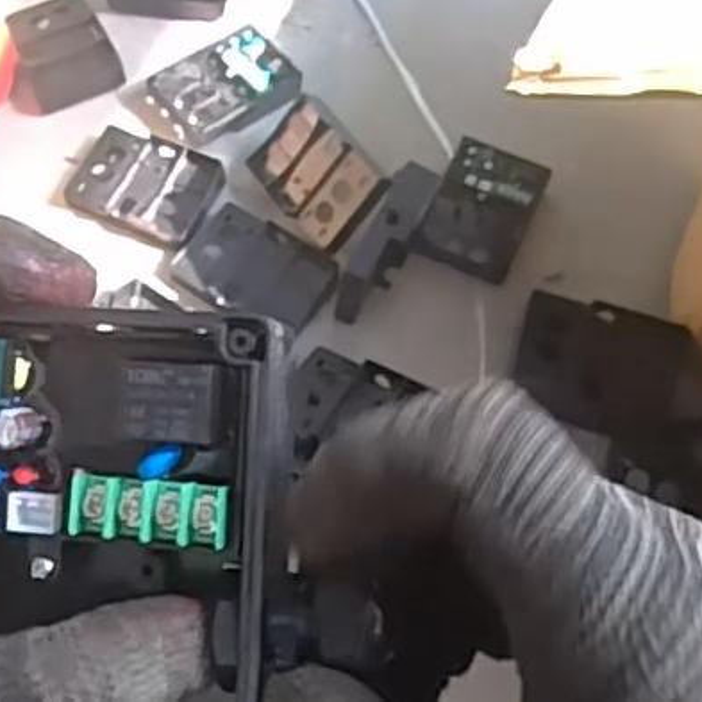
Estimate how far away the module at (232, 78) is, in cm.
97.4
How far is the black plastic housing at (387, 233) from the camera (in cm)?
86.1
